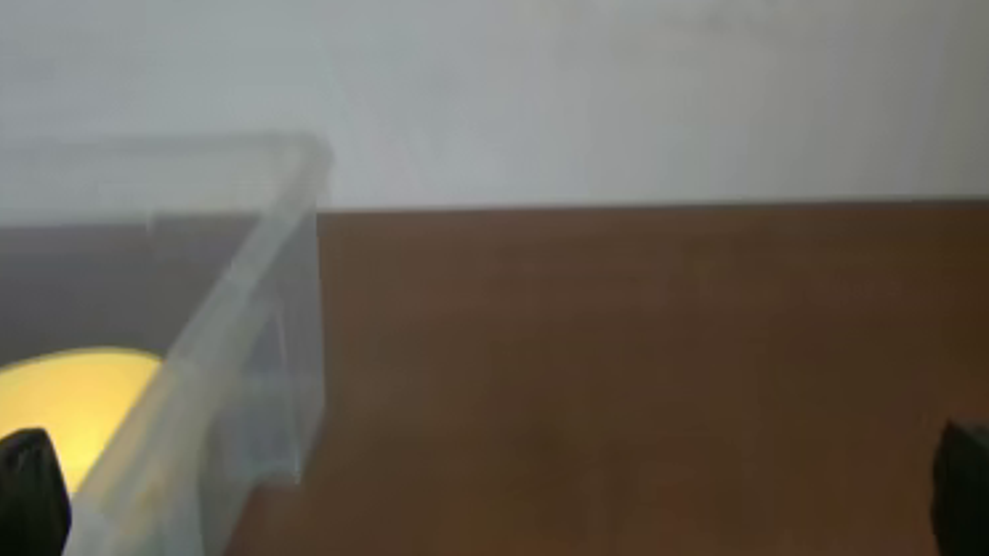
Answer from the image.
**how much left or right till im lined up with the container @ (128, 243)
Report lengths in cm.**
left by 18.0 cm

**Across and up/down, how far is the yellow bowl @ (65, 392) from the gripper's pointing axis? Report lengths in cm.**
left by 17.2 cm, then down by 16.3 cm

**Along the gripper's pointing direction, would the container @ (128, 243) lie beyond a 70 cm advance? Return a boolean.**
false

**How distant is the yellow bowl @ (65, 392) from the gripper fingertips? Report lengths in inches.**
12.4 in

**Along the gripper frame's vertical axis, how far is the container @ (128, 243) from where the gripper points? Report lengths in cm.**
down by 14.9 cm

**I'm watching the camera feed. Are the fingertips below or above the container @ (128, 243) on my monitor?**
below

